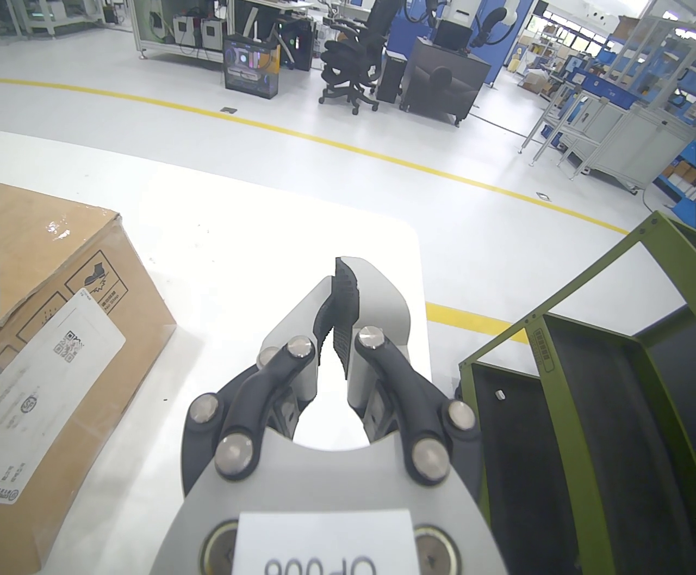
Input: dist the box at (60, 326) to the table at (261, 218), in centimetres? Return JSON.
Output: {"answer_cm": 33.0}
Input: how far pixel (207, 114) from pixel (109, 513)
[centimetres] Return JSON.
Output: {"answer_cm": 248.1}
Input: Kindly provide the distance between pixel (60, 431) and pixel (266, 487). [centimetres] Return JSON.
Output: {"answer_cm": 22.9}
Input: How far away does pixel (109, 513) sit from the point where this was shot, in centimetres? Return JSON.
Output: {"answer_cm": 19.4}
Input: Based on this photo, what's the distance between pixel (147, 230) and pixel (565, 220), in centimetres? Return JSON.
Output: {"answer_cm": 275.9}
